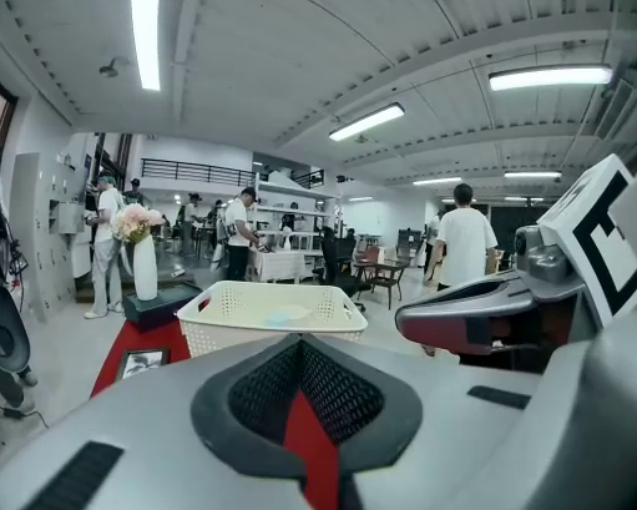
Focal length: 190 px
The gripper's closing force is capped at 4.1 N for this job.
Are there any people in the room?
Yes, several people are standing around the room.

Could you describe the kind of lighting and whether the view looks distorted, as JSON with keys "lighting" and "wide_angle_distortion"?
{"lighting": "bright ceiling strip lights", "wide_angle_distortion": true}

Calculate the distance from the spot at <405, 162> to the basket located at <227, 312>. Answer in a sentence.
I get 4.8 m.

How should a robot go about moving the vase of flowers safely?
Grip the white vase gently around its body and keep it upright so it doesn't tip or crush the blooms.

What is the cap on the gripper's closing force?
4.1 N

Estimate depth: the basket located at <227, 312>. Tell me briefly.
Roughly 0.5 m from the viewpoint.

